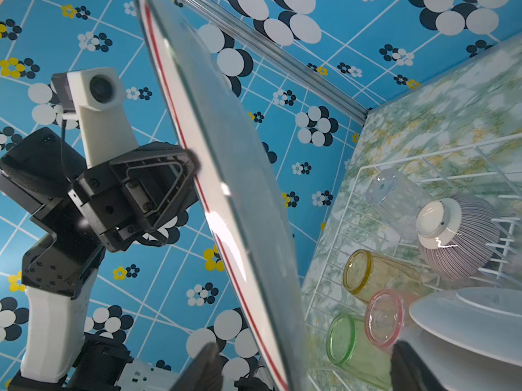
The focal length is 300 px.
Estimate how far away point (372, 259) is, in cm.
43.4
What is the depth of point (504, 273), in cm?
36.6
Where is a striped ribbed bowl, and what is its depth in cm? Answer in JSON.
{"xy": [455, 261], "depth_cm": 37.6}
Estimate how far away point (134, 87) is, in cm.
79.6
